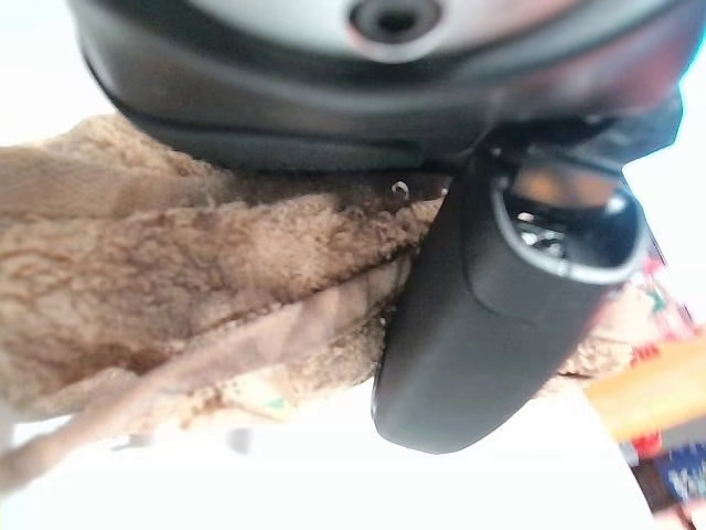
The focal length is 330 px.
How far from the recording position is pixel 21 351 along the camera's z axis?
2.63 inches

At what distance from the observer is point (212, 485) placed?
13.3 centimetres

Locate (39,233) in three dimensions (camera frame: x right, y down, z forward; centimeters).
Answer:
(-7.0, -0.9, 7.0)

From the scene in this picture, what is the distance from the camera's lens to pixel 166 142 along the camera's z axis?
66 millimetres

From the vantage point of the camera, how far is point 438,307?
72mm

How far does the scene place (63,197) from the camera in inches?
2.89

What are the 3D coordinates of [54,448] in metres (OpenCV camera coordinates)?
(-0.061, 0.033, 0.064)

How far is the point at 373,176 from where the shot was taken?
0.08m

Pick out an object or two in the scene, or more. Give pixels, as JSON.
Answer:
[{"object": "cloth", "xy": [167, 277]}]

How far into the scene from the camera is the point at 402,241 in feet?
0.27

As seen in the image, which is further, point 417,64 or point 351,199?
point 351,199

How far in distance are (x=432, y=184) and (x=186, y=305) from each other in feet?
0.21

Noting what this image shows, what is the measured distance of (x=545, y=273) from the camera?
5.4cm

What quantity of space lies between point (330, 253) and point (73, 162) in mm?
61

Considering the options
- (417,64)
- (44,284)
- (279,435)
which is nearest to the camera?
(417,64)

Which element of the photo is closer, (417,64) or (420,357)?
(417,64)

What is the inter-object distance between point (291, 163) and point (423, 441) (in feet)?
0.26
